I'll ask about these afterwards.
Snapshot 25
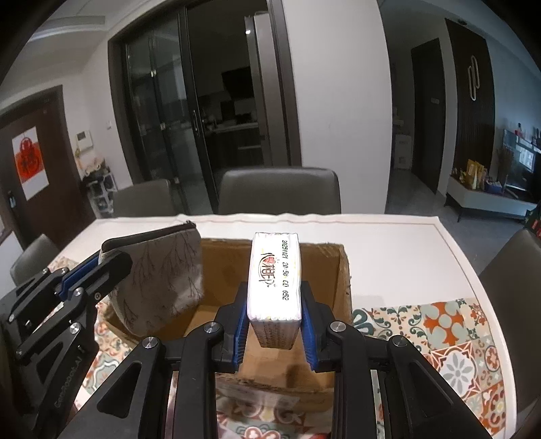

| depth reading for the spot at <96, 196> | 61 inches |
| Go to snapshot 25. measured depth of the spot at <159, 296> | 6 inches |
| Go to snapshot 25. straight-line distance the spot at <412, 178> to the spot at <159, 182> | 126 inches |
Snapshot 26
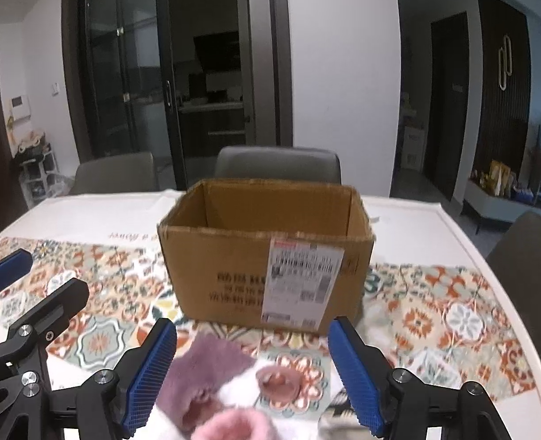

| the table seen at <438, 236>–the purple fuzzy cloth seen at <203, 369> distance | 22 inches |
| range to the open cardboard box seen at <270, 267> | 11 inches |
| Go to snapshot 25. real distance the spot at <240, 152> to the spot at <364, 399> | 137 inches |
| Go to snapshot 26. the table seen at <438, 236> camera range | 22 inches |
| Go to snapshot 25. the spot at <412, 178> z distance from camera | 101 inches |
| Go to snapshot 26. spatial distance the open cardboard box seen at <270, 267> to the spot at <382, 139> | 54 inches |
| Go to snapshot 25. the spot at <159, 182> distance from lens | 27 inches |
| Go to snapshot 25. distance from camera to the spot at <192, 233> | 7 inches |
